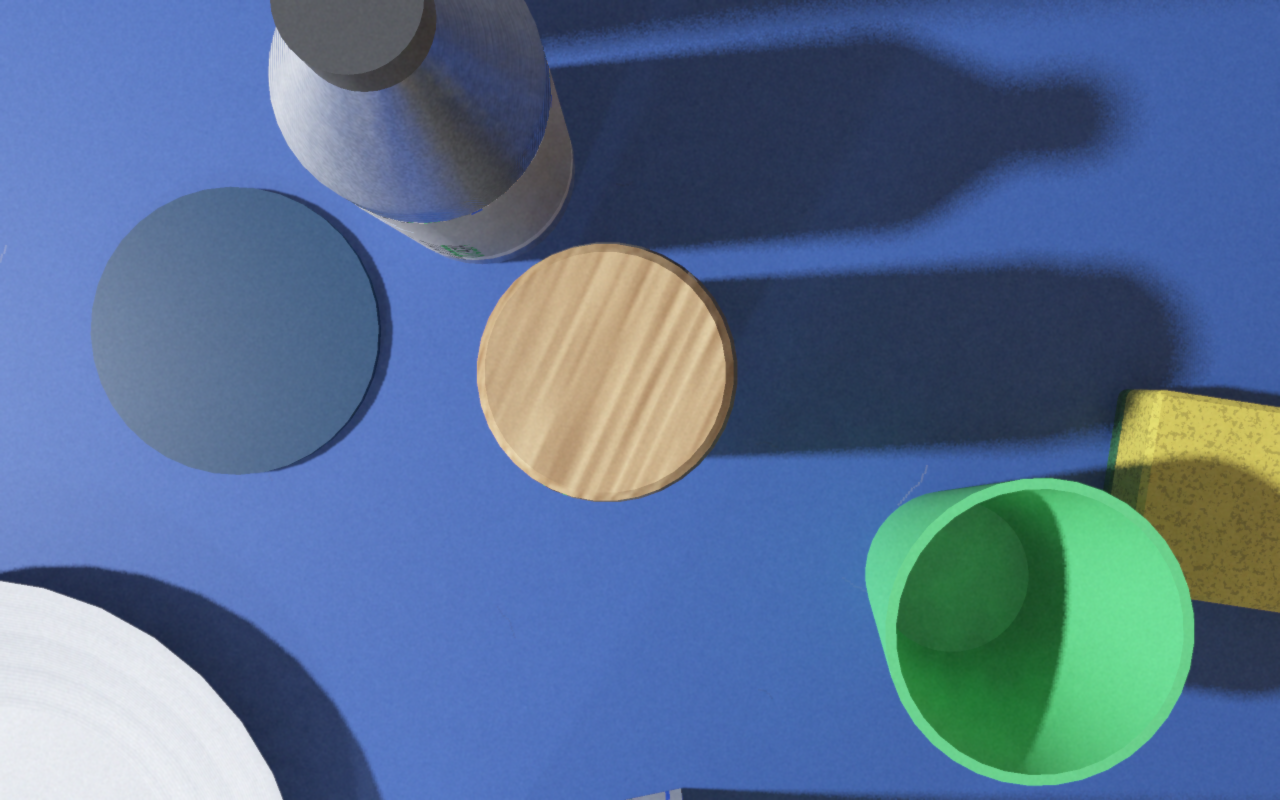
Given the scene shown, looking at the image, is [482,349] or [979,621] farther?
[979,621]

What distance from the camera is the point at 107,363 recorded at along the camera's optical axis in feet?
1.271

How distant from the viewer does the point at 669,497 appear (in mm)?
393

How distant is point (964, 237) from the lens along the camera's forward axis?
39.1 cm

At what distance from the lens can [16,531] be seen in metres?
0.393

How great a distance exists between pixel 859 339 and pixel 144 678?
0.910 feet

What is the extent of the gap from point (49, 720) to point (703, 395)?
0.293m

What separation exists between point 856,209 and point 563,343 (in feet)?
0.601

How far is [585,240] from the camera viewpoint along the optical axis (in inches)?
15.37

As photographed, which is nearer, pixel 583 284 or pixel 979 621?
pixel 583 284

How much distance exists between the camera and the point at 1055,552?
367 mm

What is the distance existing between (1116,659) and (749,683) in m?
0.125

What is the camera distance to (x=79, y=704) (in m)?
0.387

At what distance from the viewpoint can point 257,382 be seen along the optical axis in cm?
38.8

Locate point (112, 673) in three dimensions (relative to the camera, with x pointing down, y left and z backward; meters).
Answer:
(0.095, 0.184, -0.379)

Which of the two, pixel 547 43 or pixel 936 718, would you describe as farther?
pixel 547 43

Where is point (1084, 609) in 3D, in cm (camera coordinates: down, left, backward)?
(6.8, -14.4, -35.3)
